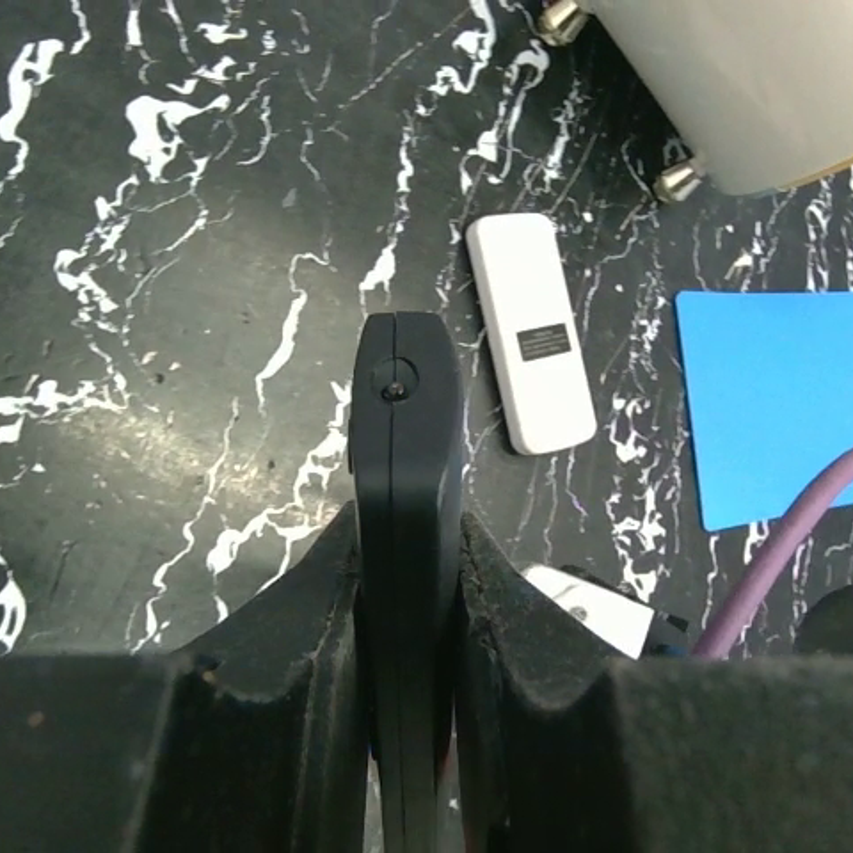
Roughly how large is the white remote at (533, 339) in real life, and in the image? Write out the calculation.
Actual size ≈ 13.3 cm
Opposite edges: (506, 216), (558, 450)
Apparent size = √((558 - 506)² + (450 - 216)²) = 240 px
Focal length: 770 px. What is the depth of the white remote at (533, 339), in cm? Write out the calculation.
Depth = focal length × actual size / apparent size = 770 × 13.3 / 240 = 42.7 cm
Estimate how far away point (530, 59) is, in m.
0.467
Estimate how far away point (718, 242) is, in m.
0.540
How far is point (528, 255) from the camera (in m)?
0.429
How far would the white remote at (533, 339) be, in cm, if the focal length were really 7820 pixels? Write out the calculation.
Depth = focal length × actual size / apparent size = 7820 × 13.3 / 240 = 433.4 cm
